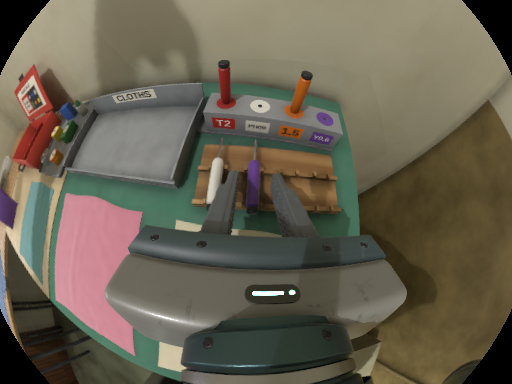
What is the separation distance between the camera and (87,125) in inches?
9.57

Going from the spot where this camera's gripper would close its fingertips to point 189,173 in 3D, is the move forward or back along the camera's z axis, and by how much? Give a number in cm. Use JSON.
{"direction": "forward", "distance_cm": 3.3}

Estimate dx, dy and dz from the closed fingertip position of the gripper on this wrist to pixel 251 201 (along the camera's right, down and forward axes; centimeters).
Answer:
(-0.4, 2.5, -0.4)

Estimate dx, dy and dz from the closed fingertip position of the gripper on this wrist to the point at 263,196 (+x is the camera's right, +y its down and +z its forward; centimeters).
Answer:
(1.1, 2.0, 2.4)

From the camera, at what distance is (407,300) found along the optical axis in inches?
13.86

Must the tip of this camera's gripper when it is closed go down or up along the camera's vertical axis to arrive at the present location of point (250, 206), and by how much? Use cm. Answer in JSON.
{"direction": "down", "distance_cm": 3.1}

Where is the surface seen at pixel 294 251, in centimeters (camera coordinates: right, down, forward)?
(1.7, 2.7, 7.1)

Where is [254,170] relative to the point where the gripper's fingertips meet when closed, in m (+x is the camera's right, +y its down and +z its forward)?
(-0.001, -0.014, 0.010)

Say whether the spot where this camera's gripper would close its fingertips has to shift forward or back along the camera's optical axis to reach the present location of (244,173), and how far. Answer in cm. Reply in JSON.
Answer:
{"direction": "forward", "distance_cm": 3.1}

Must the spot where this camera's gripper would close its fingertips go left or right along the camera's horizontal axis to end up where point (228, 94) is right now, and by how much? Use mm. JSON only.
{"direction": "left", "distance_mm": 38}

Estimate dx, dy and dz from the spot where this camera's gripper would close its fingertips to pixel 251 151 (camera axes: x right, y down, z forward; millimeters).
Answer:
(-6, -48, 47)

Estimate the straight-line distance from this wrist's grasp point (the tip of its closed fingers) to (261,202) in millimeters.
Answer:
29

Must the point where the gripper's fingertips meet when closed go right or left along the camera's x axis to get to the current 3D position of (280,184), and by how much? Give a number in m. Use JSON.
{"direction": "right", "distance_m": 0.026}

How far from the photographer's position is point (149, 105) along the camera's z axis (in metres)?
0.272

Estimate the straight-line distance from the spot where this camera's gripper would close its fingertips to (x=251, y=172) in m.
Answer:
0.016

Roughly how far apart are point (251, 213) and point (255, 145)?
0.324ft

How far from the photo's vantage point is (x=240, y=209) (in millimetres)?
226

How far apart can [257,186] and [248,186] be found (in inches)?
0.45

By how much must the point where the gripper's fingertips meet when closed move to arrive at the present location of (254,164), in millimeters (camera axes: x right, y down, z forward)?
(-1, -22, 13)
